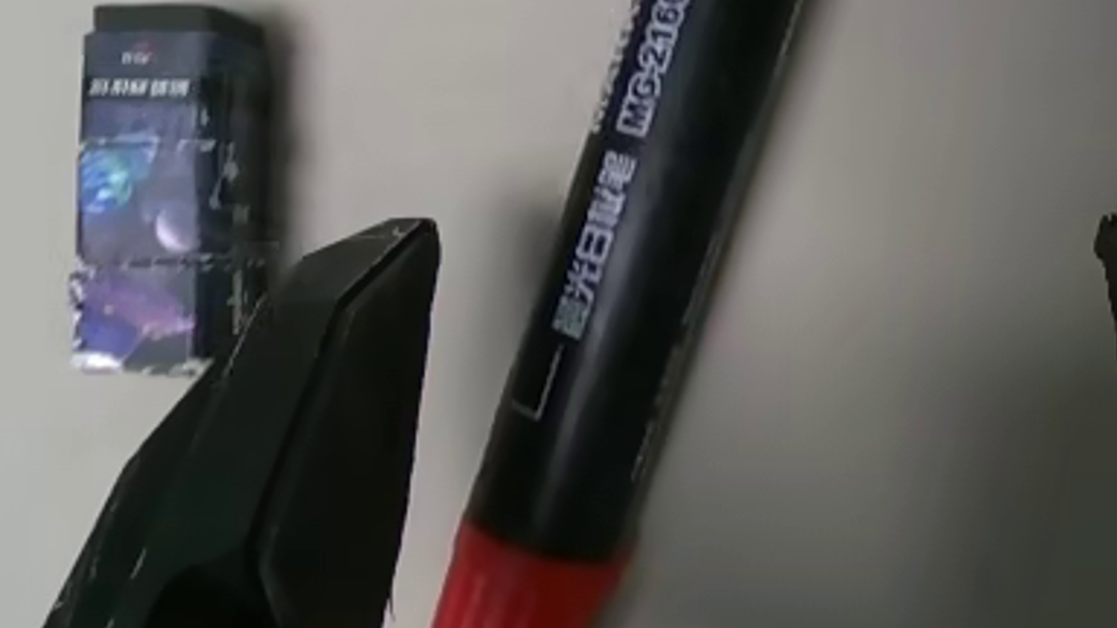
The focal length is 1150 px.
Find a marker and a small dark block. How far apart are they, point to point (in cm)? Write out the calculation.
Marker: pixel (673, 167), depth ≈ 12.4 cm
Small dark block: pixel (170, 193), depth ≈ 13.0 cm
Offset in the image plane ≈ 5.7 cm
Depth offset = 13.0 - 12.4 = 0.6 cm
Total distance = sqrt(offset in the image plane^2 + depth offset^2) = sqrt(5.7^2 + 0.6^2) = 5.7 cm
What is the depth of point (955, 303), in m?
0.13
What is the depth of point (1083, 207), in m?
0.13
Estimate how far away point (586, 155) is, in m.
0.13
